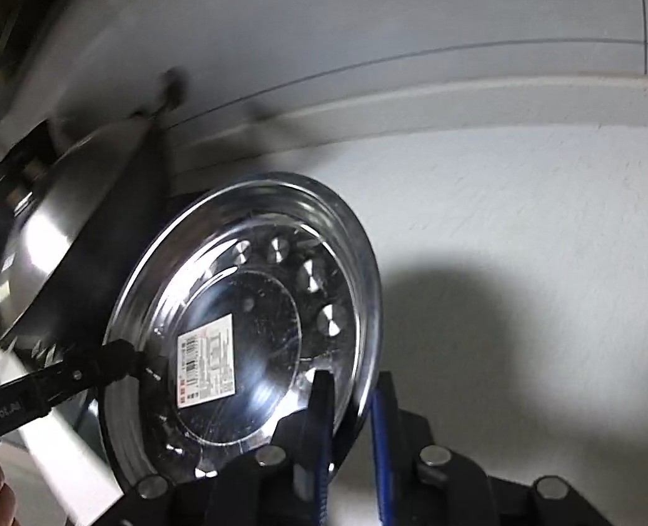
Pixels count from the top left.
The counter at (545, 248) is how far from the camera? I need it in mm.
252mm

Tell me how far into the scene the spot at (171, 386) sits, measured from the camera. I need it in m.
0.166m

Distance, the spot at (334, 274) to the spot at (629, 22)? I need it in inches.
13.7in

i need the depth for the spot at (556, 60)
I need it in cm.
27.9cm

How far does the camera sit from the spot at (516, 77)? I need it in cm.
31.0cm

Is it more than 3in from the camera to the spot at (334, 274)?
yes

